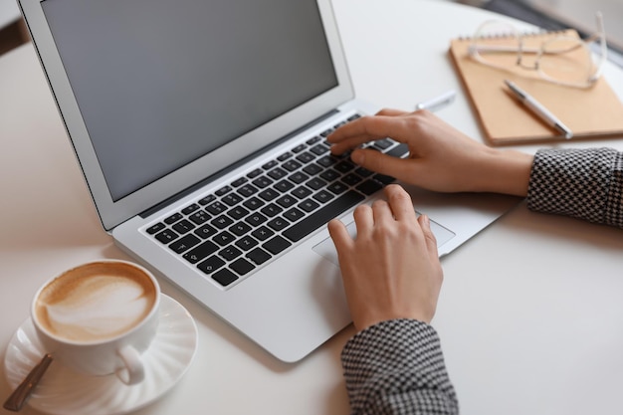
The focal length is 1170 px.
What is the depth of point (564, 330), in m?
0.992
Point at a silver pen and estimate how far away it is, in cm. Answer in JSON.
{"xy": [539, 109], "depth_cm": 123.6}
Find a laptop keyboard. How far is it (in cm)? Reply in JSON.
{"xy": [270, 208], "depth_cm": 110.3}
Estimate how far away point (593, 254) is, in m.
1.068
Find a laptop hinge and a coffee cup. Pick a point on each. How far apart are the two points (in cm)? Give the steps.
Laptop hinge: at (234, 165), depth ≈ 116.1 cm
Coffee cup: at (100, 317), depth ≈ 92.0 cm
Difference across the image ≈ 15.7 cm
Depth difference = 116.1 - 92.0 = 24.1 cm
Distance = √(difference across the image² + depth difference²) = √(15.7² + 24.1²) = 28.8 cm
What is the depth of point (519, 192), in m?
1.115
